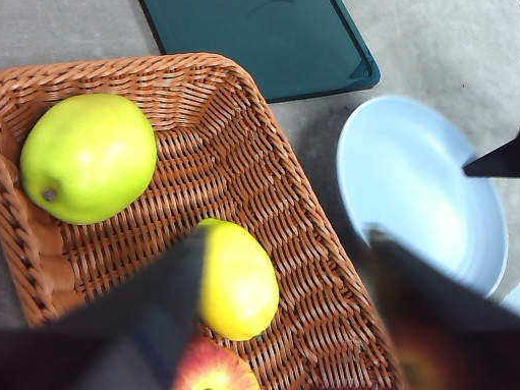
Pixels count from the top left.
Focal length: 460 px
<question>left or right to line up w/ the light-blue plate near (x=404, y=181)?</question>
<answer>right</answer>
<question>How much do I need to move up or down, in my own frame, to center the gripper on the lemon (m)? Positive means down.</question>
<answer>+0.107</answer>
<question>For alignment with the green apple, what lateral step should the arm take (m)? Use signs: + is right.</question>
<answer>-0.108</answer>
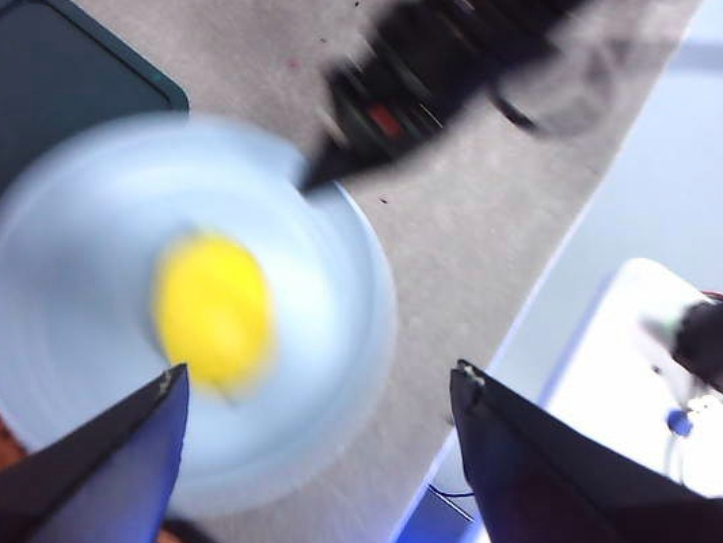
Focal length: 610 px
<question>left or right to line up w/ the black tray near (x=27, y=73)?</question>
<answer>left</answer>
<question>How much do I need to move up or down, in my own frame, to center the gripper on the black tray (m)? Positive means down.</question>
<answer>-0.041</answer>
